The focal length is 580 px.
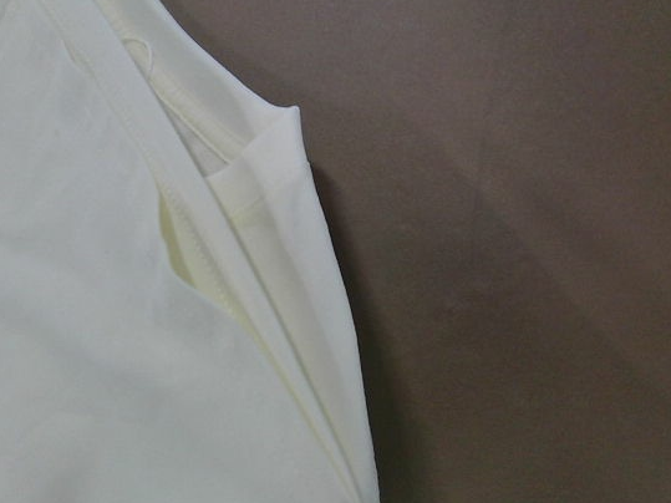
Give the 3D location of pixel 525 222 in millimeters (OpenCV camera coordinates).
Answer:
(69, -11, 210)

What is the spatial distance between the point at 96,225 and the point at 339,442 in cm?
14.6

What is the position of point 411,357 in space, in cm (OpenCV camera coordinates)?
(2.8, 4.0, 21.8)

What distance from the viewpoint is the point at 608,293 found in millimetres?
202

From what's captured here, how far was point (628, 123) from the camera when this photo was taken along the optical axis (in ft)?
0.667

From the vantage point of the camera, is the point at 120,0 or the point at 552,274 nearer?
the point at 552,274

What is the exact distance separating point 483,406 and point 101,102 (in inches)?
8.04

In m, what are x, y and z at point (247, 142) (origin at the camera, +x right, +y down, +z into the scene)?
(-0.036, -0.045, 0.235)

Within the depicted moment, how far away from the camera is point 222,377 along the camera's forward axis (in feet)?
0.719

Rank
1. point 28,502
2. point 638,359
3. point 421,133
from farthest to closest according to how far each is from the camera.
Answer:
point 28,502, point 421,133, point 638,359

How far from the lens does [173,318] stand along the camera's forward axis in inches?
9.01

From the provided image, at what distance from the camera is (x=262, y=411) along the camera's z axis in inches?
8.27

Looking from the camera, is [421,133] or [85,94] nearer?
[421,133]

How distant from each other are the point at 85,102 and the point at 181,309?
0.351 ft

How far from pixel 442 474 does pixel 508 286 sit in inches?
2.87

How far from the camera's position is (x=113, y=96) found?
0.827 ft

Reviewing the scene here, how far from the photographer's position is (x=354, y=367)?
192 millimetres

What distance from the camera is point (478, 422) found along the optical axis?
0.691 feet

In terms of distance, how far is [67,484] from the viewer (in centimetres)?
24.1

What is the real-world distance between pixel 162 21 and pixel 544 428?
8.94 inches

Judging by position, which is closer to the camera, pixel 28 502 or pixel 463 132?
pixel 463 132

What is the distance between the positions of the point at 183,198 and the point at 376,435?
0.398 feet

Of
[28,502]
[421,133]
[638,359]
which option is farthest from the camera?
[28,502]
